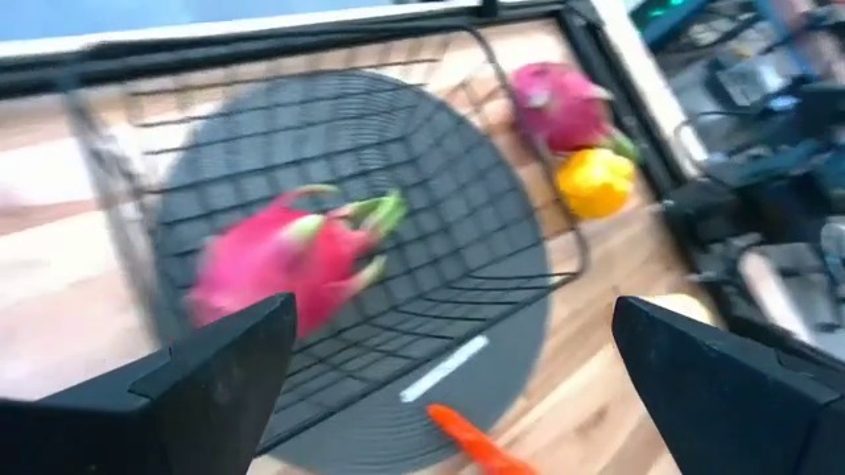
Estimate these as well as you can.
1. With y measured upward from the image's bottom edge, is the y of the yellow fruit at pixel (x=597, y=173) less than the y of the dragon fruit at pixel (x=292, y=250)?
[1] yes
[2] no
[2] no
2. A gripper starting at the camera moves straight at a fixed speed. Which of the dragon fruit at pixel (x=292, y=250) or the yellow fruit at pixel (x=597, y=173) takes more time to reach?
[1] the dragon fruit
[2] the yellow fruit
[2] the yellow fruit
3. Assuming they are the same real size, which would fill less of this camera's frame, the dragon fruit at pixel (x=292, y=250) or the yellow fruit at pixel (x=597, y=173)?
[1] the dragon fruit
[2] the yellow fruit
[2] the yellow fruit
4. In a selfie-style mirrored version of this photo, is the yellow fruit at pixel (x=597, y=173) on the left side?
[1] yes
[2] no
[1] yes
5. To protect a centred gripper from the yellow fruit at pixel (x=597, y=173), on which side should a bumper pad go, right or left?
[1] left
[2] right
[2] right
